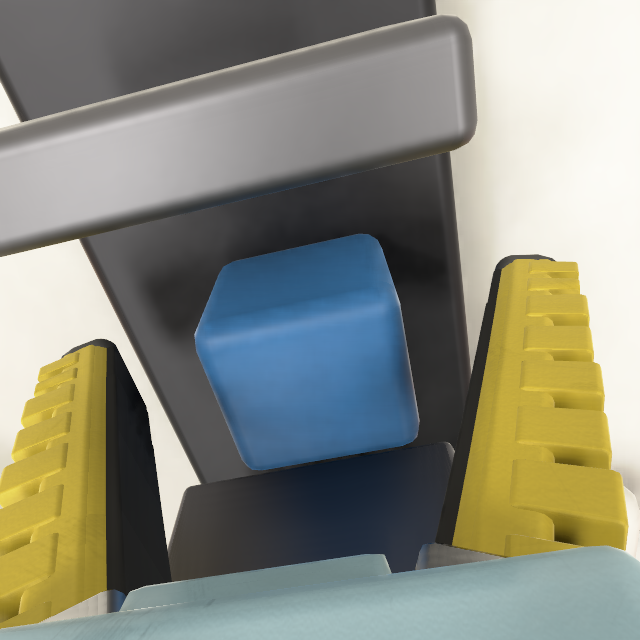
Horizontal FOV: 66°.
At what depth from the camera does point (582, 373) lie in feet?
0.27

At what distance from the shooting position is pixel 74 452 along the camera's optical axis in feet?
0.31

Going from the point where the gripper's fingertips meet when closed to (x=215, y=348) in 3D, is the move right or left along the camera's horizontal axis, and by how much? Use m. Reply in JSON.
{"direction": "left", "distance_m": 0.021}

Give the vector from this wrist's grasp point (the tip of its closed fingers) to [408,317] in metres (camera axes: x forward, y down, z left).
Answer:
(0.029, -0.007, -0.034)

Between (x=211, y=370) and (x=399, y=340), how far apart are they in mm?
47

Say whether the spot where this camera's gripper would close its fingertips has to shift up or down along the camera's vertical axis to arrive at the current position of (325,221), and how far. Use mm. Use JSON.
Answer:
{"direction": "up", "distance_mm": 37}

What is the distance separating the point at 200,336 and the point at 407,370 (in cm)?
5.2

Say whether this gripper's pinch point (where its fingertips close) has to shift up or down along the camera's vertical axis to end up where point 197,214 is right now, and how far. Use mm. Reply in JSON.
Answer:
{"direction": "up", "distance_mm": 39}

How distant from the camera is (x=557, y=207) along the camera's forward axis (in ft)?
0.67

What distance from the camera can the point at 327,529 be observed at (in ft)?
0.43

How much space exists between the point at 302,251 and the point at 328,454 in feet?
0.19

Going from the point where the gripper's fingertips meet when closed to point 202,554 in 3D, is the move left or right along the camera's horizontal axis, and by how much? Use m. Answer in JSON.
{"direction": "left", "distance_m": 0.028}

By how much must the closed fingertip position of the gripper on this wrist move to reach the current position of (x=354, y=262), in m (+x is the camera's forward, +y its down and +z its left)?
(-0.010, -0.022, -0.013)

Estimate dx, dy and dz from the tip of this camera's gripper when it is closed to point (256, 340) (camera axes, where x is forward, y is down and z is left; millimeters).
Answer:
(-24, -2, 11)

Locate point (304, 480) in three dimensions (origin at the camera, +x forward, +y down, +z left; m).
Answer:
(0.147, 0.048, 0.005)

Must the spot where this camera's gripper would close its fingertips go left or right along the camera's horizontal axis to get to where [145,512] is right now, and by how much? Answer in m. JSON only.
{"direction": "left", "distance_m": 0.031}

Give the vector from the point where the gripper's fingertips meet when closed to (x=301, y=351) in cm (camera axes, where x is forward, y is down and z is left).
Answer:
(-2.2, 0.1, 0.1)

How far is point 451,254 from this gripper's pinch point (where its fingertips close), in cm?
5.7

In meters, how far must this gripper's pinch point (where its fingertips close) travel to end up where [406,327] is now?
0.05

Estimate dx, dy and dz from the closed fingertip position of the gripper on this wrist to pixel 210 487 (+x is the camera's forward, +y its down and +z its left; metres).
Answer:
(0.013, 0.046, 0.031)
